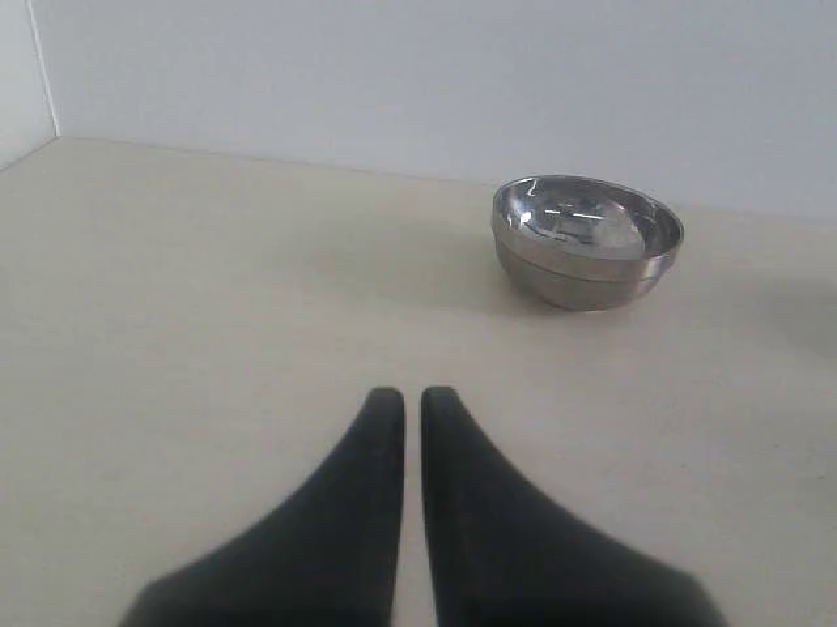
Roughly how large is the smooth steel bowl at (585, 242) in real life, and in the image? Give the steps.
Real size ≈ 12.3 cm
Edges: (494, 229), (674, 259)
Apparent size = √((674 − 494)² + (259 − 229)²) = 182 px
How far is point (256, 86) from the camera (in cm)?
65.4
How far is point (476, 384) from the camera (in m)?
0.412
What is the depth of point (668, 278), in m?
0.555
